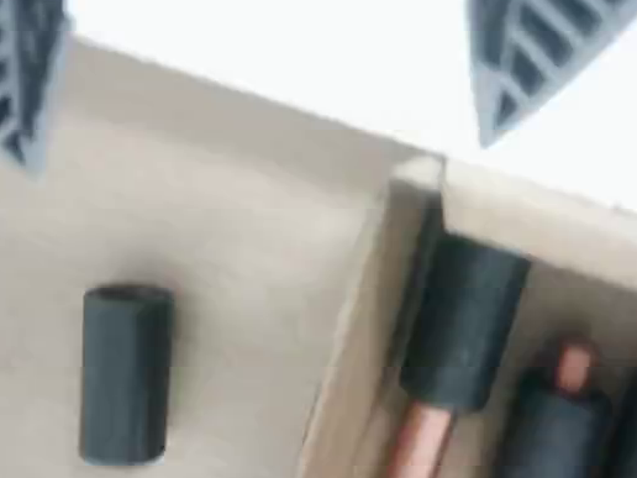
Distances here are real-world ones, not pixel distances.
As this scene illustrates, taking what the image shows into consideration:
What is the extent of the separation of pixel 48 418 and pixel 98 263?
0.058m

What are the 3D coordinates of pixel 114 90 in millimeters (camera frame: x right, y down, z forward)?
(-83, -60, 235)

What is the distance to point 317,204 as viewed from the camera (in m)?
0.212

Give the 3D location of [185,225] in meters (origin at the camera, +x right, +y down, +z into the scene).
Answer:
(-0.051, -0.005, 0.219)

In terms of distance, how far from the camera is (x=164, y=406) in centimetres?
18.9

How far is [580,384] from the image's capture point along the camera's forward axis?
16.8 centimetres

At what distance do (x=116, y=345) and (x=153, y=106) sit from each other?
98 millimetres

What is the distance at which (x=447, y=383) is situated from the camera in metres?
0.167

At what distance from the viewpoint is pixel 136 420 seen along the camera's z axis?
0.593 feet

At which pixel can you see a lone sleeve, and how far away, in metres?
(126, 373), 0.182 metres

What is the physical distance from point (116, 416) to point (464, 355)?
0.364 feet

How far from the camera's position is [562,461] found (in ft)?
0.522

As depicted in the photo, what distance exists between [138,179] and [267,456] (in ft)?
0.382

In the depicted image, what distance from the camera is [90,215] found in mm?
226

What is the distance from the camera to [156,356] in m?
0.188
